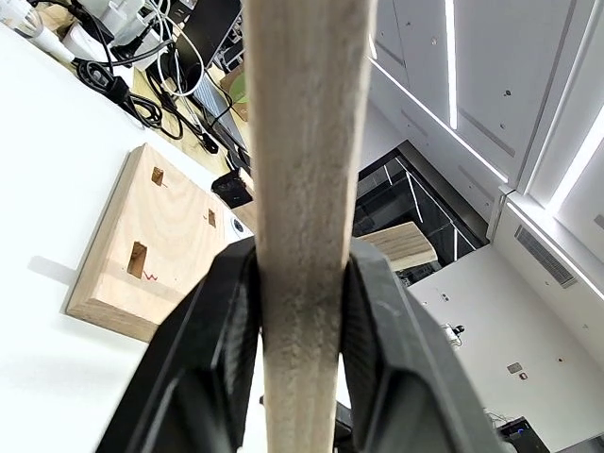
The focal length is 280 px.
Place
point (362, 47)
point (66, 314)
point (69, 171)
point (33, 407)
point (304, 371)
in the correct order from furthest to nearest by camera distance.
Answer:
point (69, 171), point (66, 314), point (33, 407), point (304, 371), point (362, 47)

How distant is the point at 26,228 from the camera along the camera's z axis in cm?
20.0

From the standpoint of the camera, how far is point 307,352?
0.081 meters

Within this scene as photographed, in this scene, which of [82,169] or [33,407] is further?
[82,169]

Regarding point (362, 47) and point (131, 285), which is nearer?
point (362, 47)

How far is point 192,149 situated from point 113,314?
1.480 ft

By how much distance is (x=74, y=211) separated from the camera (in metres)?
0.244

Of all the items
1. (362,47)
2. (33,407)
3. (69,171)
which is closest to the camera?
(362,47)

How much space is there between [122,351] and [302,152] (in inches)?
8.81

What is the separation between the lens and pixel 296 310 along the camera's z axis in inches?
3.00

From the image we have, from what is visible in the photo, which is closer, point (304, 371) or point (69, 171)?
point (304, 371)

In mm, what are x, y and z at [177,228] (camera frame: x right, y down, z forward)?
(-134, -5, 313)

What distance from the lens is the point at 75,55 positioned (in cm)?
37.0

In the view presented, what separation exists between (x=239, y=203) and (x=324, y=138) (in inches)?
5.64

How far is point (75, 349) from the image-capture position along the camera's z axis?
0.185 meters

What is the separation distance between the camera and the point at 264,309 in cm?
7.7

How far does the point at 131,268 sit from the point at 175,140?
362mm

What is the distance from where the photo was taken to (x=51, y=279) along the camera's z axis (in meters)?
0.196

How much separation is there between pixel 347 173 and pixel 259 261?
0.031 meters

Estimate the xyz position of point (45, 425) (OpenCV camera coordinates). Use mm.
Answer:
(-136, 102, 150)

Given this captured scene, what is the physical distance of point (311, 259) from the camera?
7.1 cm

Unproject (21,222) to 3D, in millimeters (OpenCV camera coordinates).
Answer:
(-196, -8, 200)

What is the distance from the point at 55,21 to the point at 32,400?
1.595 ft
